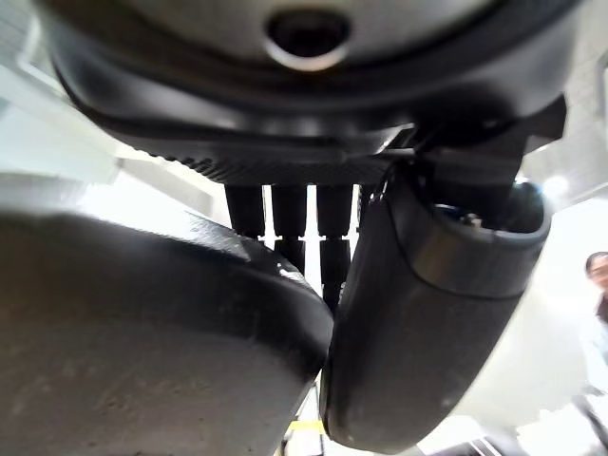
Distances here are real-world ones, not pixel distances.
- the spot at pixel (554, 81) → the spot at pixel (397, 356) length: 6.7 cm
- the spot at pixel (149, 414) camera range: 7.2 cm
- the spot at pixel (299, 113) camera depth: 5.5 cm
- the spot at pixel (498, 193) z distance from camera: 5.9 cm
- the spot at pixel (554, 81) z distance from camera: 5.3 cm
